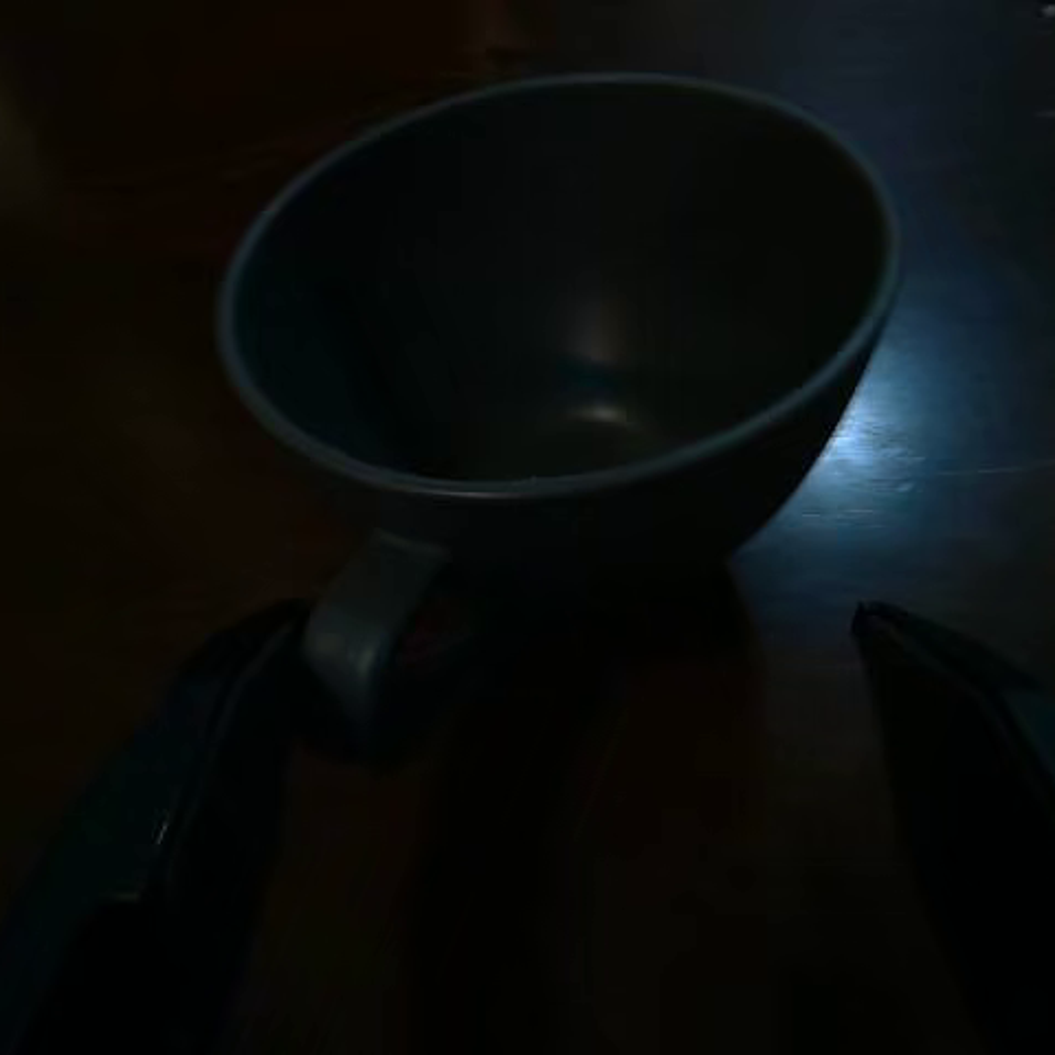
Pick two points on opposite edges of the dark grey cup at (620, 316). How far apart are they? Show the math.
True span ~ 8.4 cm
Opposite edges: (218, 326), (888, 311)
Span in pixels = sqrt((888 - 218)**2 + (326 - 311)**2) = 670 px
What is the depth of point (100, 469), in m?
0.211
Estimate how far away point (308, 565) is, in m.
0.180
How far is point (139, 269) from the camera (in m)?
0.274
